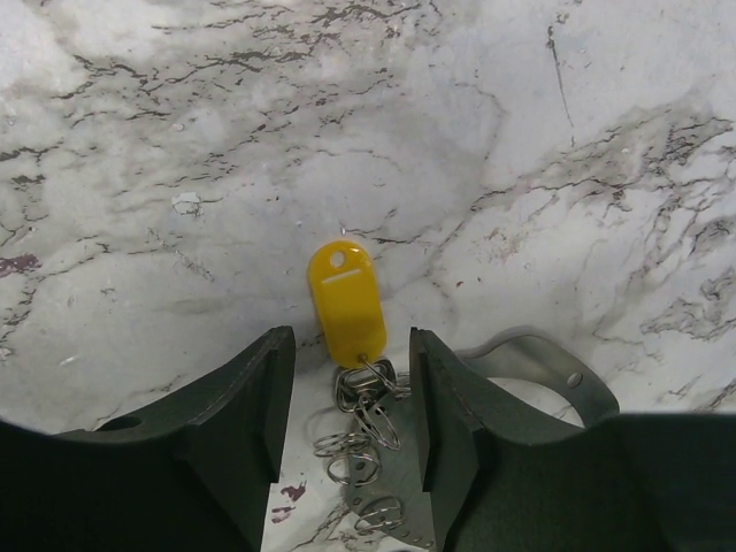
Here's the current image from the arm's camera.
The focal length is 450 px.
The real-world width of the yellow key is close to 0.02 meters.
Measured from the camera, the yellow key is 0.15 meters away.
